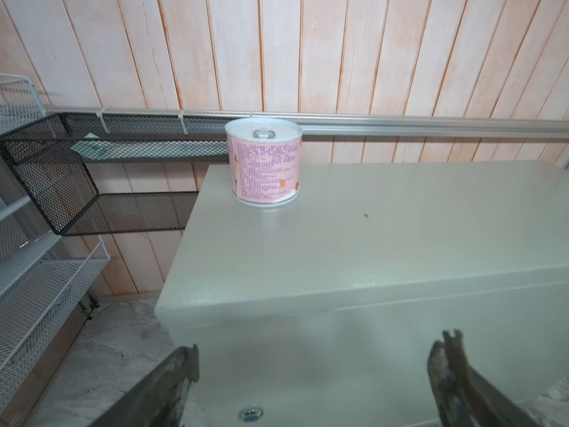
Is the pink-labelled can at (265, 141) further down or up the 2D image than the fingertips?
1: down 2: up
2
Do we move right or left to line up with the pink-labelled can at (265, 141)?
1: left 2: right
1
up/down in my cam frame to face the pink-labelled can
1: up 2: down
1
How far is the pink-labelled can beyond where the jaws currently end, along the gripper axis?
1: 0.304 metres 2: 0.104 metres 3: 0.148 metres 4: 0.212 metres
3
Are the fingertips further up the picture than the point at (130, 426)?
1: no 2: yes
2
